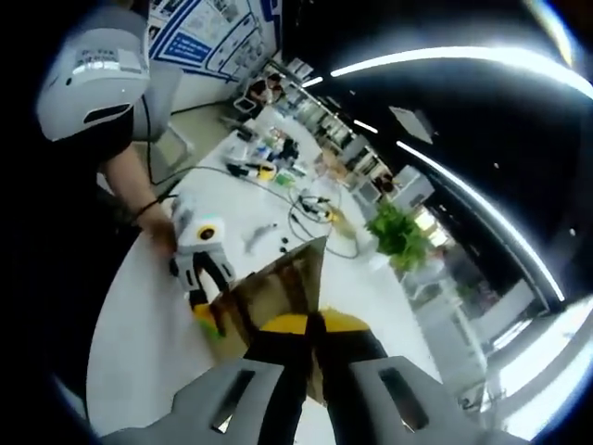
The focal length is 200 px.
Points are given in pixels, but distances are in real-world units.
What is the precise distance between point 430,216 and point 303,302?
5.576m

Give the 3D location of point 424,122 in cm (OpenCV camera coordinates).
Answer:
(214.2, -190.1, 294.5)

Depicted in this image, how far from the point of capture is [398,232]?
31.65 inches

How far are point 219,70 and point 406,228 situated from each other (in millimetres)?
3908

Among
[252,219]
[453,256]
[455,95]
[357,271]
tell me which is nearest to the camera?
[252,219]

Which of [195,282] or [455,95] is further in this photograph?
[455,95]

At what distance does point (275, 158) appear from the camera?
899mm

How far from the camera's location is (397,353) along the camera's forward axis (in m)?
0.555

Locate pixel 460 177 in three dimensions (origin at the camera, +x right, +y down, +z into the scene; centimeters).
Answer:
(331.3, -100.8, 338.3)

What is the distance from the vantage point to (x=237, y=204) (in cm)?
56.5

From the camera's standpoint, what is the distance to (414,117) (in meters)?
2.954

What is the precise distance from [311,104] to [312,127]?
2.392ft

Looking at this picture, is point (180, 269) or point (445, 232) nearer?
point (180, 269)

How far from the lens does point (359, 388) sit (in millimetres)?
47

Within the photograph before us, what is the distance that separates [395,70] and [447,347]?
3.750 meters

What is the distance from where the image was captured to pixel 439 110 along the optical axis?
2404mm

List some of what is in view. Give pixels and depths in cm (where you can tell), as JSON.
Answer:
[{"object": "green plant", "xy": [399, 235], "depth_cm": 79.3}, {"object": "box", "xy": [271, 295]}, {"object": "person wearing white headgear", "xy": [93, 70]}, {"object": "table", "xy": [138, 344]}]

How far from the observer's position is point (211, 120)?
3.054 m
